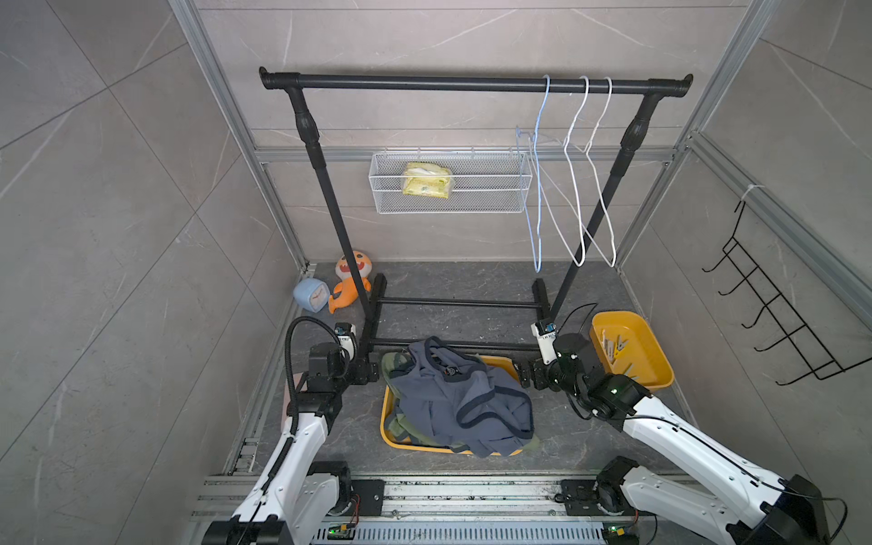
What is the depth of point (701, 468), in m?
0.453
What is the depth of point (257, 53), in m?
0.766
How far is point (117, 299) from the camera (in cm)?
56.9
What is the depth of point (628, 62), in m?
0.780
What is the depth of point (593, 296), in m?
1.133
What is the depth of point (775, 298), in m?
0.678
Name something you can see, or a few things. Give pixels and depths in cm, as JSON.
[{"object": "yellow tissue pack", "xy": [421, 178], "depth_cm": 87.9}, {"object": "white wire mesh basket", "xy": [411, 183], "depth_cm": 88.2}]
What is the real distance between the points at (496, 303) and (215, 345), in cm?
80.8
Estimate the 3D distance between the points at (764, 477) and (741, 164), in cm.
69.2
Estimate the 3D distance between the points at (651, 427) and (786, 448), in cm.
41.9
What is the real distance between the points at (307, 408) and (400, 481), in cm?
35.0
